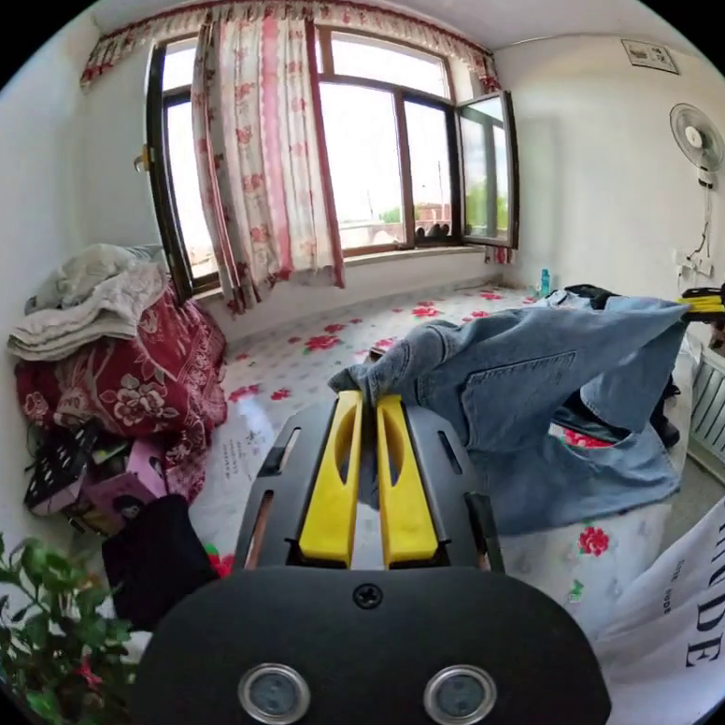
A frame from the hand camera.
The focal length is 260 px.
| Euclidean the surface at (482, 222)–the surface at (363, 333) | 1.7 meters |
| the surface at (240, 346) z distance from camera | 1.4 meters |
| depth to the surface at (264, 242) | 1.3 meters |
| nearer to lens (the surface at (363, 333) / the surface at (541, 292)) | the surface at (363, 333) |
